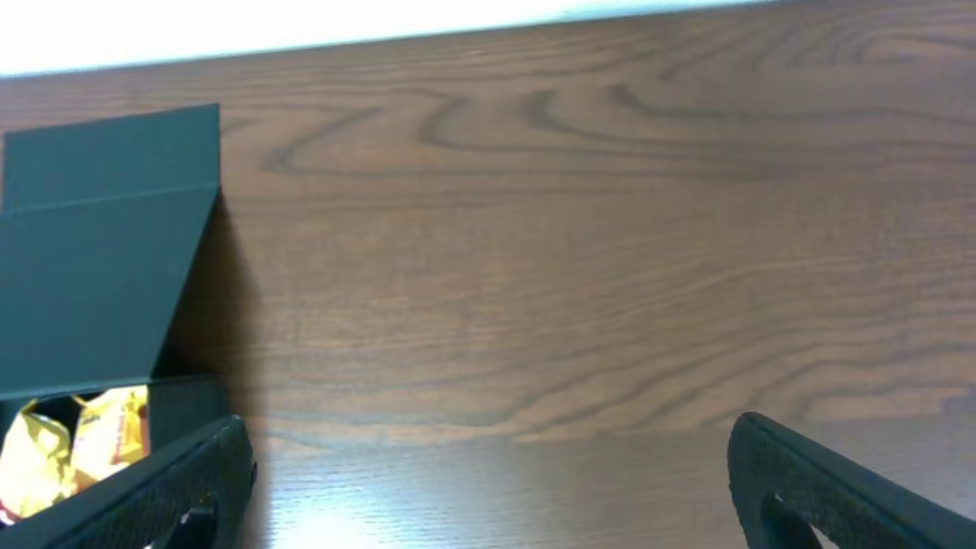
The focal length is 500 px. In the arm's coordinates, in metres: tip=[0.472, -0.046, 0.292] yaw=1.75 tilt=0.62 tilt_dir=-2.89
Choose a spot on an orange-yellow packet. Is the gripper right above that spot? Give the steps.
Orange-yellow packet: pixel (38, 485)
Where the gripper would land: (506, 389)
Offset right in the picture: about -0.344 m
Offset up in the picture: about -0.071 m
Picture right, in the arm's axes = (cos(yaw), sin(yaw)) = (cos(1.75), sin(1.75)) = (-0.178, 0.984)
Picture up, in the arm's axes = (-sin(yaw), cos(yaw)) = (-0.984, -0.178)
Move = offset right * picture right + offset up * picture up = -0.344 * (-0.178, 0.984) + (-0.071) * (-0.984, -0.178) = (0.131, -0.326) m
Target = tip + move = (0.472, -0.046) + (0.131, -0.326) = (0.603, -0.372) m
Length of the move = sqrt(0.131^2 + (-0.326)^2) = 0.351 m
Lined up (within 0.02 m)? 0.351 >= 0.02, so no
